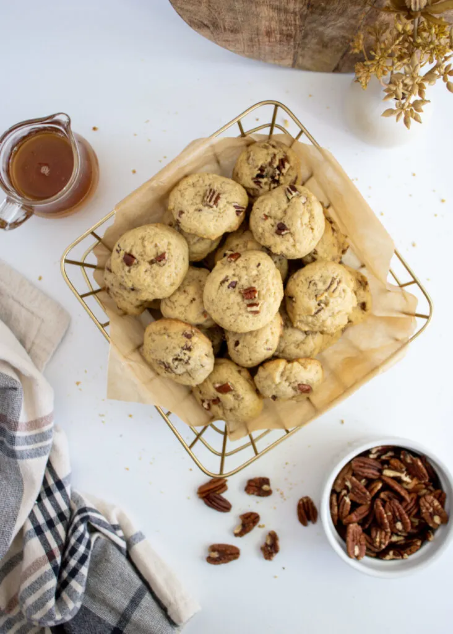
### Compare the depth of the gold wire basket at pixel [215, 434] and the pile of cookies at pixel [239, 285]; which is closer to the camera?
the pile of cookies

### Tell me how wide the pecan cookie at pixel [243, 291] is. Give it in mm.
63 millimetres

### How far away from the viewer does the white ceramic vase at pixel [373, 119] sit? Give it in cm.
67.7 centimetres

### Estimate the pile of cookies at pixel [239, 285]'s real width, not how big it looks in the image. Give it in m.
0.212 metres

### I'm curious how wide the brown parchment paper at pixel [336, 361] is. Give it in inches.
9.8 inches

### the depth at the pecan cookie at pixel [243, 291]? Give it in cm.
59.9 centimetres

